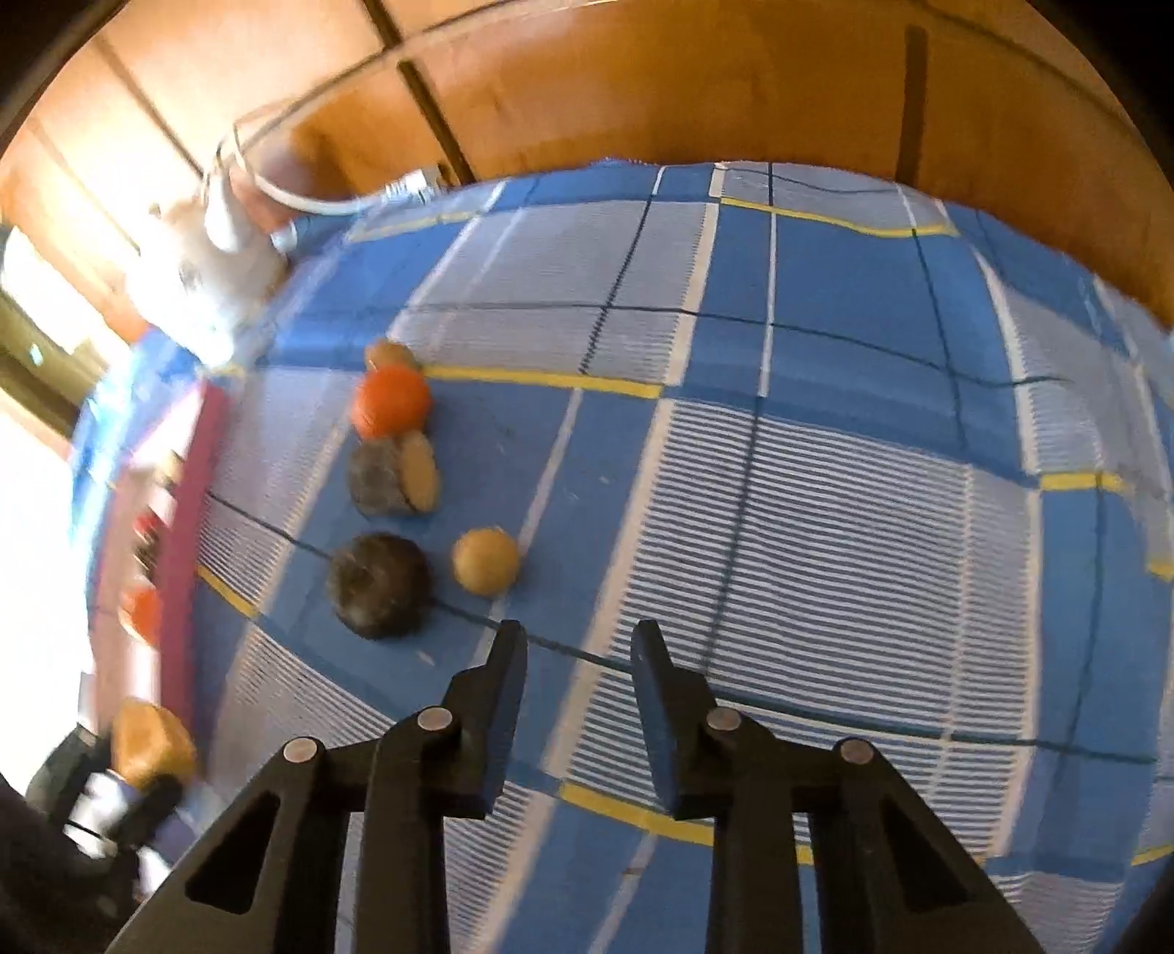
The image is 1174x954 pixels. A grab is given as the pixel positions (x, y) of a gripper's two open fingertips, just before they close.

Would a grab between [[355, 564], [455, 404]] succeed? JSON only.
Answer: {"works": false, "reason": "blocked"}

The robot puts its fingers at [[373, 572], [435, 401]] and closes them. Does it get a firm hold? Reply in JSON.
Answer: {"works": false, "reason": "blocked"}

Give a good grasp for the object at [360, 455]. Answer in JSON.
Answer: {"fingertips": [[356, 520], [460, 448]]}

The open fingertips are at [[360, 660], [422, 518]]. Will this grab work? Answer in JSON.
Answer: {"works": false, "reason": "blocked"}

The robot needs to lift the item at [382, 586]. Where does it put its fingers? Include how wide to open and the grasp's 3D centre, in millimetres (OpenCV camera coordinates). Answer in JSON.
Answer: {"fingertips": [[327, 586], [459, 617]], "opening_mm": 74, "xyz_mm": [-78, 36, 169]}

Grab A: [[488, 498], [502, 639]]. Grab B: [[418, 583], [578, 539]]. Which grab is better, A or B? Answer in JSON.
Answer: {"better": "A", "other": "blocked"}

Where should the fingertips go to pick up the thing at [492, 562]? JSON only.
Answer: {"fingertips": [[451, 537], [543, 592]]}

